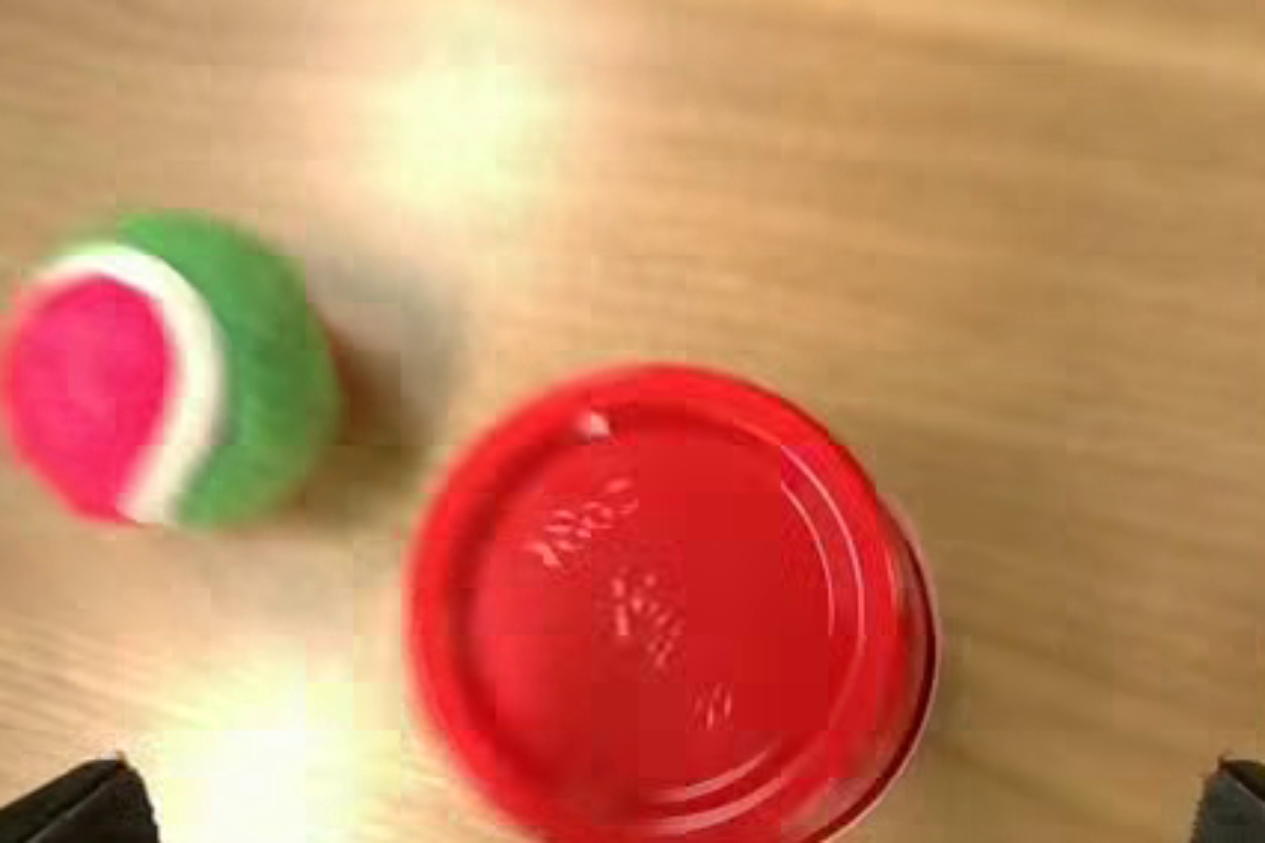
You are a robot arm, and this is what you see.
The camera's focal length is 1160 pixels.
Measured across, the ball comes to 0.06 m.
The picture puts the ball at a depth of 0.21 m.
